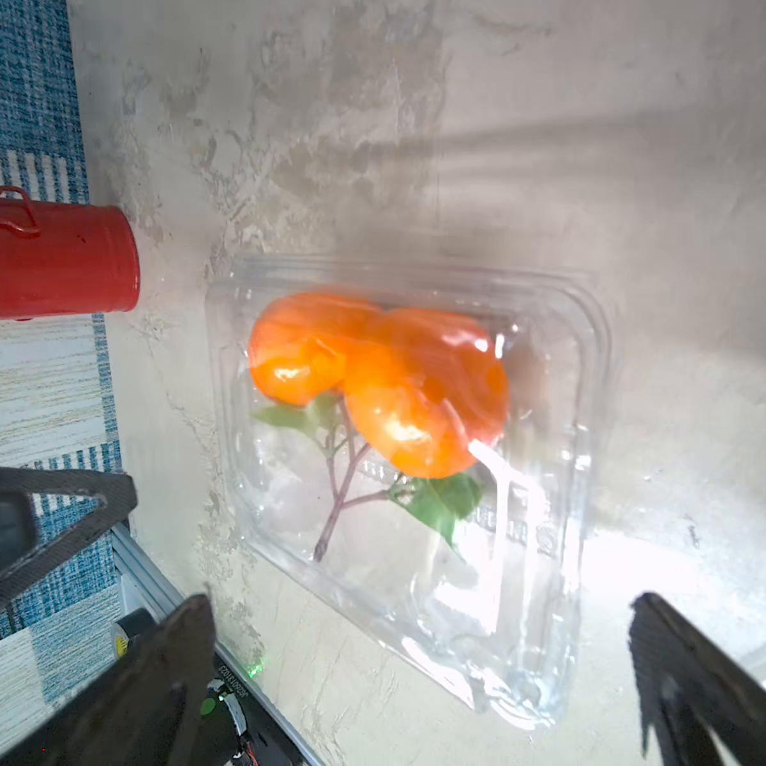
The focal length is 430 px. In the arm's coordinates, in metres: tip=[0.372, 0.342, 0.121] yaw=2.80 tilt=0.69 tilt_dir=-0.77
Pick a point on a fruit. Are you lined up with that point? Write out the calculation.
Fruit: at (413, 390)
Where the gripper would land if it went straight down: (579, 471)
Gap right in the picture ≈ -0.049 m
Gap up in the picture ≈ 0.034 m
Picture right, in the arm's axes = (cos(yaw), sin(yaw)) = (cos(2.80), sin(2.80)) = (-0.942, 0.335)
Picture up, in the arm's axes = (-sin(yaw), cos(yaw)) = (-0.335, -0.942)
Move = gap right × picture right + gap up × picture up = -0.049 × (-0.942, 0.335) + 0.034 × (-0.335, -0.942) = (0.035, -0.048) m
New position = tip + move = (0.372, 0.342) + (0.035, -0.048) = (0.407, 0.294) m
Length of the move = √(0.035² + (-0.048)²) = 0.059 m
Lined up (within 0.02 m)? 0.059 ≥ 0.02, so no
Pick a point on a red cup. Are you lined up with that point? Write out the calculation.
Red cup: at (42, 262)
Where the gripper would land if it went straight down: (579, 471)
Gap right in the picture ≈ -0.408 m
Gap up in the picture ≈ 0.085 m
Picture right, in the arm's axes = (cos(yaw), sin(yaw)) = (cos(2.80), sin(2.80)) = (-0.942, 0.335)
Picture up, in the arm's axes = (-sin(yaw), cos(yaw)) = (-0.335, -0.942)
Move = gap right × picture right + gap up × picture up = -0.408 × (-0.942, 0.335) + 0.085 × (-0.335, -0.942) = (0.356, -0.217) m
New position = tip + move = (0.372, 0.342) + (0.356, -0.217) = (0.728, 0.125) m
Length of the move = √(0.356² + (-0.217)²) = 0.417 m
Lined up (within 0.02 m)? 0.417 ≥ 0.02, so no
